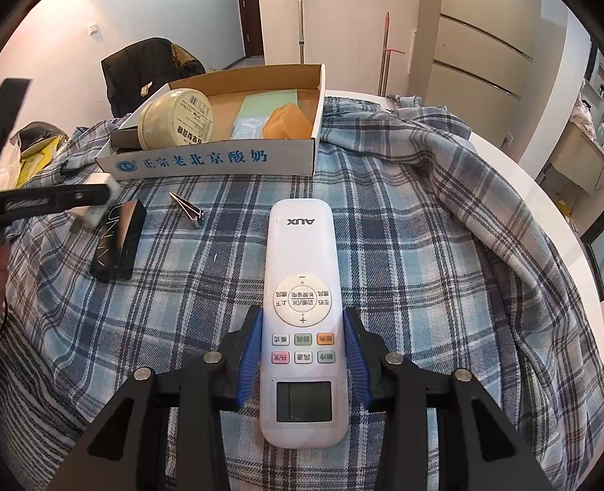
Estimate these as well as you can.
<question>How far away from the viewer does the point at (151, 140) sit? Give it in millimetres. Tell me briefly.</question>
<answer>The depth at the point at (151, 140) is 163 millimeters.</answer>
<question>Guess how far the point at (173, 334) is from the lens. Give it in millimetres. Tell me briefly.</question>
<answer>The depth at the point at (173, 334) is 121 millimeters.</answer>
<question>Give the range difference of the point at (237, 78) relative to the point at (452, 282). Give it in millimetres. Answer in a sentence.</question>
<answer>Along the optical axis, the point at (237, 78) lies beyond the point at (452, 282) by 130 millimeters.</answer>
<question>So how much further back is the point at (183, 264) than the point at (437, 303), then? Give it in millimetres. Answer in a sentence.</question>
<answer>Compared with the point at (437, 303), the point at (183, 264) is farther from the lens by 20 millimeters.</answer>
